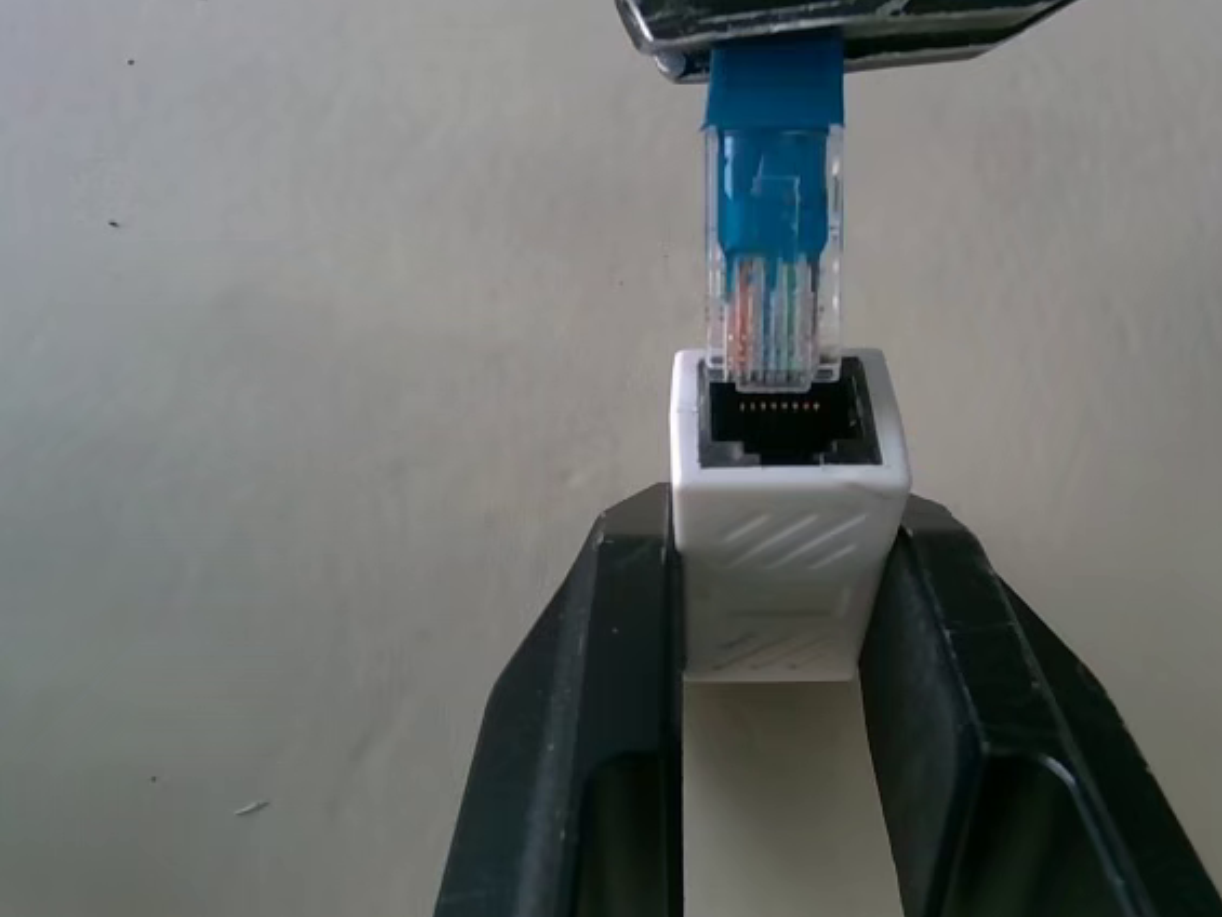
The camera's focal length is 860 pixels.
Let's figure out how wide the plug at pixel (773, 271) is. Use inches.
Roughly 0.5 in
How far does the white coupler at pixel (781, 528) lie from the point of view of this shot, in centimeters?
Roughly 7.8 cm
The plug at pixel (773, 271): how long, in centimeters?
Roughly 3.0 cm
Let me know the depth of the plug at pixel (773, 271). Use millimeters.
Roughly 74 mm
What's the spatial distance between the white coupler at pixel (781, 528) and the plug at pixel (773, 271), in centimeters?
Roughly 2.3 cm
